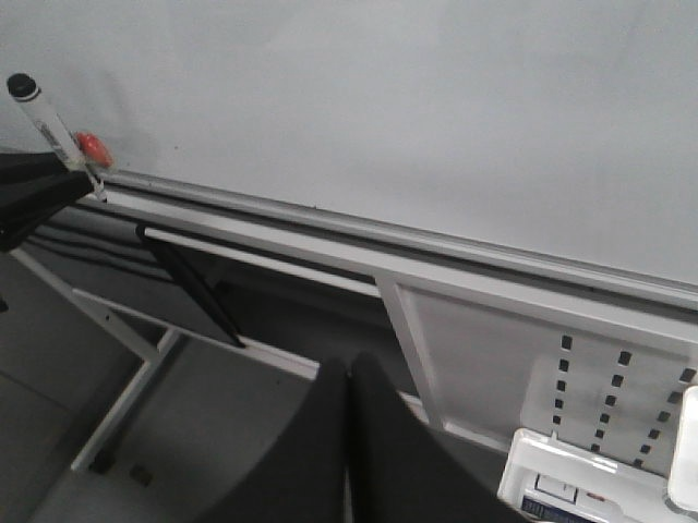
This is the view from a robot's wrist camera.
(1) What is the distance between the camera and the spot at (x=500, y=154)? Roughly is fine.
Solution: 27 centimetres
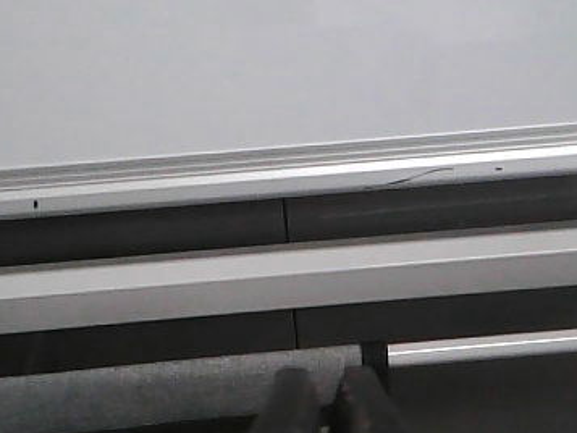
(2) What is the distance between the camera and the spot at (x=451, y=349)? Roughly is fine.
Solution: 35 centimetres
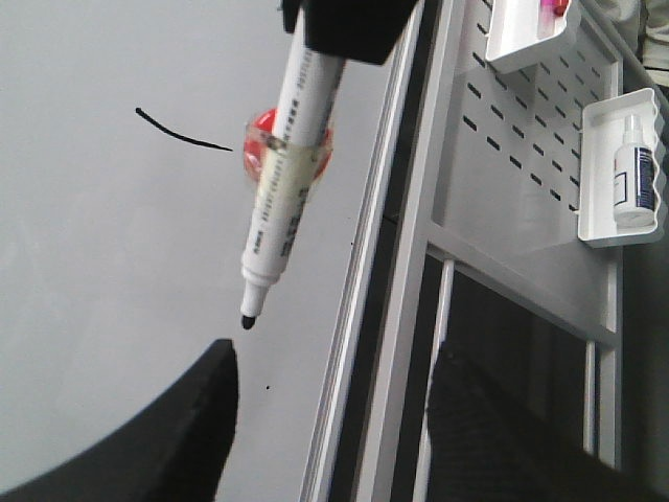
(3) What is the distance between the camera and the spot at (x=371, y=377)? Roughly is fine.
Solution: 37 centimetres
